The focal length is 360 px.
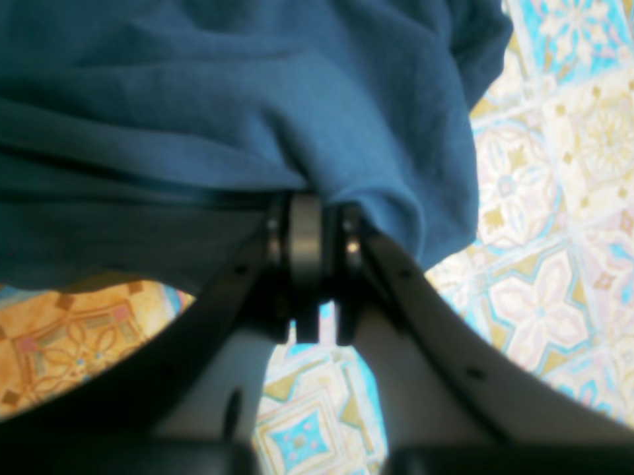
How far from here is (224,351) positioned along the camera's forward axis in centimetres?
6.4

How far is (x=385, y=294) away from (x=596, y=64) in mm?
286

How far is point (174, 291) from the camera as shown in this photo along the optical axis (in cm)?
19.6

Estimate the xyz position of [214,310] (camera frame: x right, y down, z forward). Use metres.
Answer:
(-0.020, 0.014, 0.072)

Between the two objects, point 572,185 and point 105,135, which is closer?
point 105,135

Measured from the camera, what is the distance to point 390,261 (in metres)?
0.087

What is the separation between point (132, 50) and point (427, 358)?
16.8 cm

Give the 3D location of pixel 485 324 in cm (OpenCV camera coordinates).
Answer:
(11.1, 5.8, 23.8)

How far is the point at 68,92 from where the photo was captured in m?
0.150

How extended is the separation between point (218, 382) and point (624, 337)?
0.320m

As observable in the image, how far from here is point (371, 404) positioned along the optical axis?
22.1cm

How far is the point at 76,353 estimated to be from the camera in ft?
0.609

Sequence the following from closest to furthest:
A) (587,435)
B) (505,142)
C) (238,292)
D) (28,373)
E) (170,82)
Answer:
(587,435)
(238,292)
(170,82)
(28,373)
(505,142)

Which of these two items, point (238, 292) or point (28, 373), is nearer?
point (238, 292)

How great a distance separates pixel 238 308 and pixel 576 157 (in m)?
0.276

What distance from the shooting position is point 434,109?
6.83 inches

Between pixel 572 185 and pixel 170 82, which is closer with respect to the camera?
pixel 170 82

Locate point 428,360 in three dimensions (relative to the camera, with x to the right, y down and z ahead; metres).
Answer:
(0.019, 0.021, 0.060)

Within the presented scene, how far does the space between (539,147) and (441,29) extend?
10.8cm

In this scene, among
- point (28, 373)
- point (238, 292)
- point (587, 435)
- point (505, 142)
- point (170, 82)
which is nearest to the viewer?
point (587, 435)

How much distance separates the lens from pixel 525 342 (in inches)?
9.66

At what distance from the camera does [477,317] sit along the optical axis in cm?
23.7

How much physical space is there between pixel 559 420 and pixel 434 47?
16.9cm
